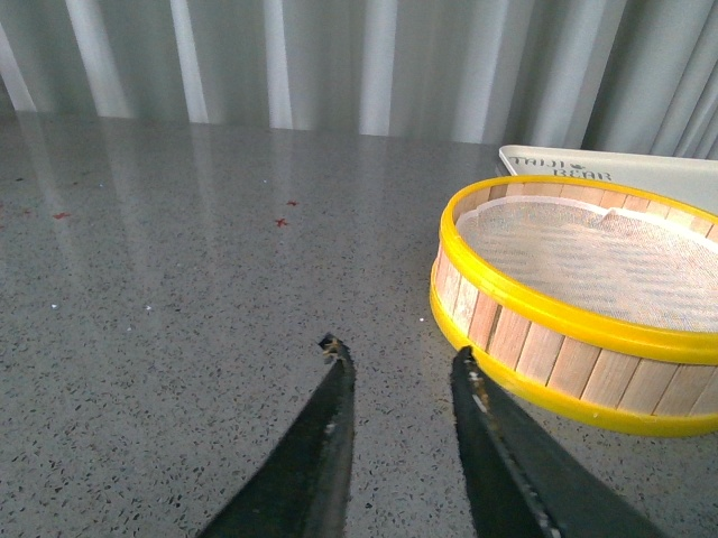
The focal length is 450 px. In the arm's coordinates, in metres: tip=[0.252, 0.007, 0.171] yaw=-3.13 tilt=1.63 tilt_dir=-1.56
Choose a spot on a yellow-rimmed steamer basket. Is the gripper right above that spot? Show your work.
Yellow-rimmed steamer basket: at (561, 359)
Where the gripper would land: below the image
Gap right in the image: about 0.099 m
Gap up in the image: about 0.107 m
Image right, in the arm's axes = (cos(yaw), sin(yaw)) = (cos(-3.13), sin(-3.13)) = (-1.000, -0.012)
Image up, in the arm's axes = (-sin(yaw), cos(yaw)) = (0.012, -1.000)
Move = gap right * image right + gap up * image up = 0.099 * (-1.000, -0.012) + 0.107 * (0.012, -1.000) = (-0.098, -0.108) m
Goal = tip + move = (0.252, 0.007) + (-0.098, -0.108) = (0.154, -0.101) m
Distance to move = sqrt((-0.098)^2 + (-0.108)^2) = 0.146 m
Lined up (within 0.02 m)? 0.146 >= 0.02, so no
